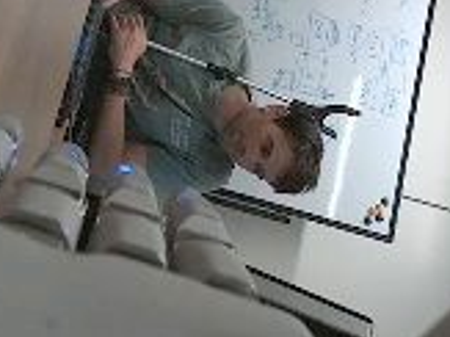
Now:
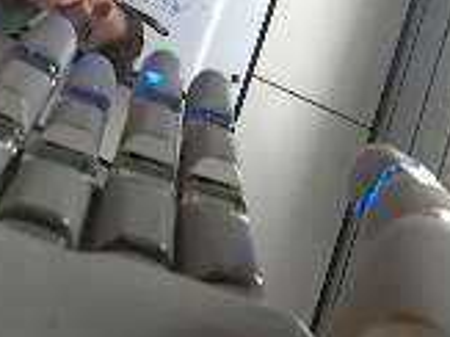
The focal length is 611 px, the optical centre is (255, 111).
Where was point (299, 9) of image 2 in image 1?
[436, 125]
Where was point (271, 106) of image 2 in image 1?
[424, 223]
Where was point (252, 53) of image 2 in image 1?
[397, 175]
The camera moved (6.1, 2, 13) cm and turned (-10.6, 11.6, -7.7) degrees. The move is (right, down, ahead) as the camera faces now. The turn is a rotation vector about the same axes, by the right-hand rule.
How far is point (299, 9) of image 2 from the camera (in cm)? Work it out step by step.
Same point in image 1: (436, 125)
Lens distortion: small, but non-square pixels can throw off triangulation
Depth ~ 235.7 cm
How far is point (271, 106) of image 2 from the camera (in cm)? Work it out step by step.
Same point in image 1: (424, 223)
Lens distortion: small, but non-square pixels can throw off triangulation
Depth ~ 234.2 cm
